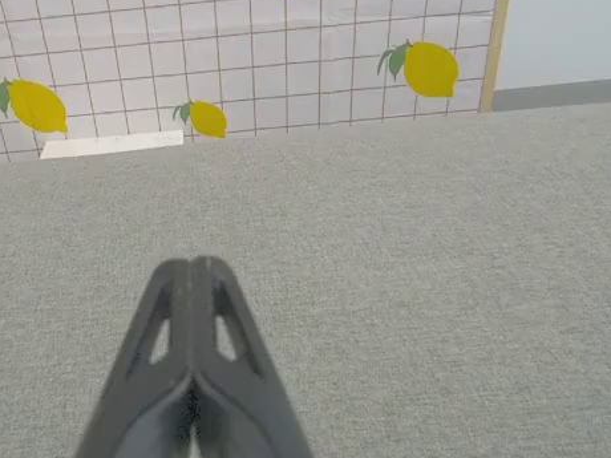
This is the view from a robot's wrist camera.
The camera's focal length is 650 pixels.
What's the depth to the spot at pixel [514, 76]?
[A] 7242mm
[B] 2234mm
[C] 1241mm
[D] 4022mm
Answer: C
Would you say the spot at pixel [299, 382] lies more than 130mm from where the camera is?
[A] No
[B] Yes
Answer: B
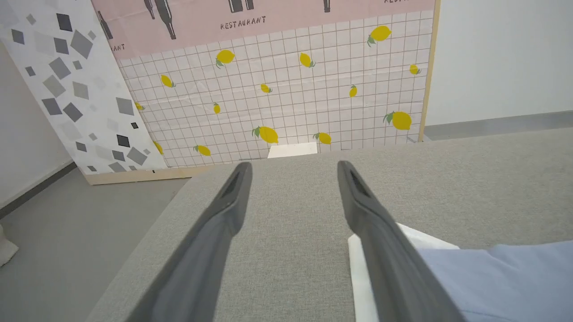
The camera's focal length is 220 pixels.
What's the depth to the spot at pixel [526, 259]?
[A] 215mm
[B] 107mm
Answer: A
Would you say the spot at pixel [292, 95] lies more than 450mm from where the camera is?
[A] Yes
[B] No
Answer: A
